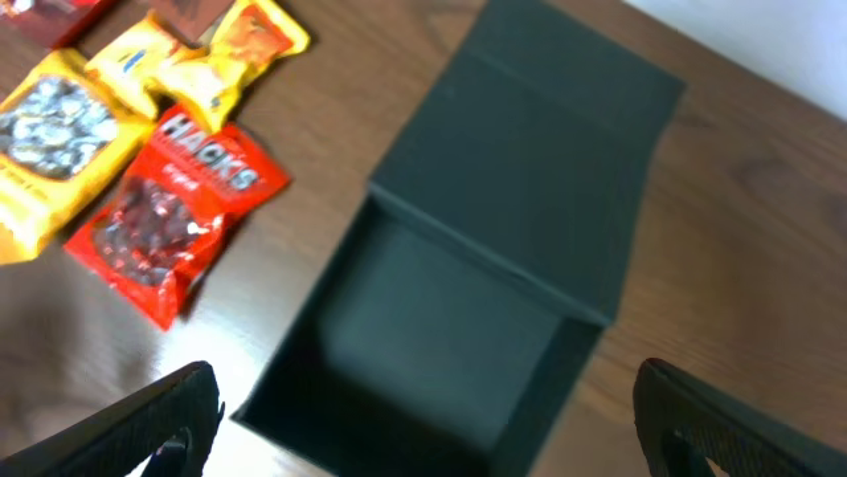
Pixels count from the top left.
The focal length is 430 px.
1. Need to know: does aligning with the yellow packet at (72, 134) require a leftward move of the jaws?
[a] Yes [b] No
a
2. How far from the camera would you say the yellow packet at (72, 134) is?
[a] 13.3 in [b] 9.4 in
a
3. Estimate how far the red packet at (201, 178) sits to the left or right of the gripper tips.
[a] right by 6.9 in [b] left by 6.9 in
b
4. Suppose you drive the end effector forward by 5 in. Would you still come up short of the red packet at (201, 178)?
[a] No [b] Yes
b
5. If I want the jaws centered on the yellow packet at (72, 134) vertically in the wrist view, how far up or down do I go in inches?
Up by 0.2 in
